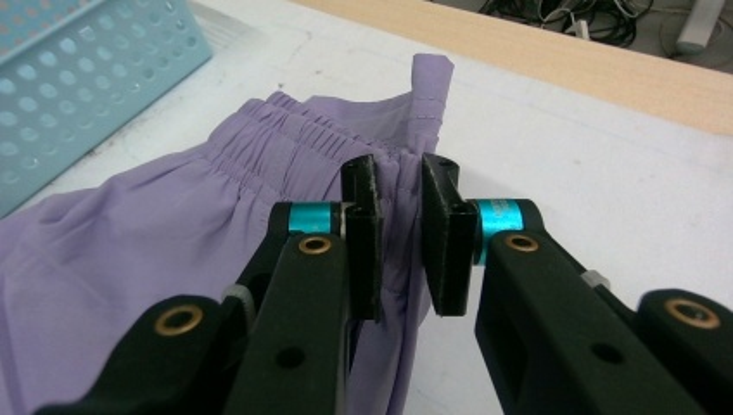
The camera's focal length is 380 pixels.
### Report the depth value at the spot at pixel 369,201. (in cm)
~9.1 cm.

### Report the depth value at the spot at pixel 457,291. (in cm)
~8.7 cm.

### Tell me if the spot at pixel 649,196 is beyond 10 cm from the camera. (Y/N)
Y.

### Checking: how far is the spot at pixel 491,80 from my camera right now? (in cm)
~26.0 cm.

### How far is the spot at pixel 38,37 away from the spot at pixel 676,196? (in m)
~0.385 m.

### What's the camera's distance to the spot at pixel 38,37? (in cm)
~23.8 cm.

